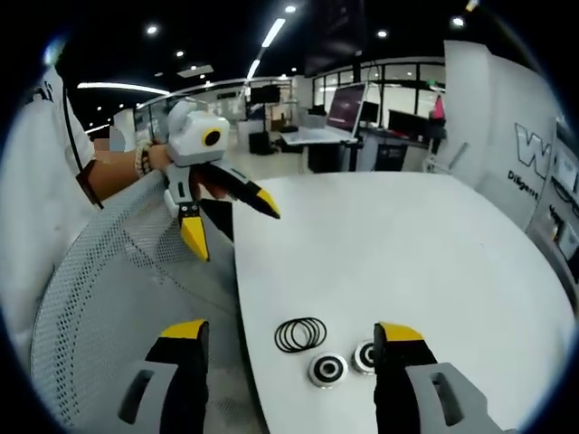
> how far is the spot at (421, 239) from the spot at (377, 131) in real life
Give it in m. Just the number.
2.014
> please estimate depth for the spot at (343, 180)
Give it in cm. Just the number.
59.4
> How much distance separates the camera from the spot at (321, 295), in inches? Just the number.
10.2
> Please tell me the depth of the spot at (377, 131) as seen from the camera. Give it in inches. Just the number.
72.6
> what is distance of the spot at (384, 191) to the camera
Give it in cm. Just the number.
54.4
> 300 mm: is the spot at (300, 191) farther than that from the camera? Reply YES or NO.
YES.
